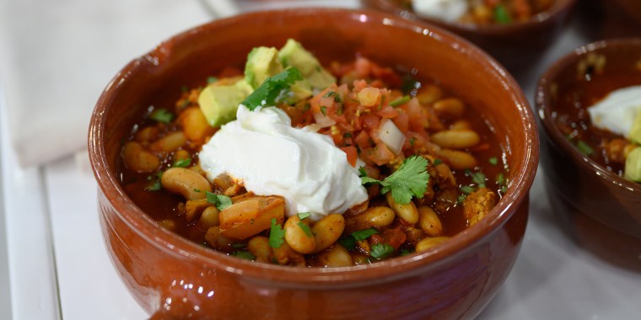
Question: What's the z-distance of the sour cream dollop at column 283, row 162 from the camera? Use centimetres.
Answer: 32.2

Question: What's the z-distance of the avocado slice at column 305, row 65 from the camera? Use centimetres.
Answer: 36.9

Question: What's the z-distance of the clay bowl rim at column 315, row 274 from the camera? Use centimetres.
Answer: 28.0

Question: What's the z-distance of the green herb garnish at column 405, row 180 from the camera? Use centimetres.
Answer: 32.7

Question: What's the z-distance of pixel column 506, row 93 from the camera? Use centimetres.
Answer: 35.8

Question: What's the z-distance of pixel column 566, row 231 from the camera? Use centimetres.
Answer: 37.2

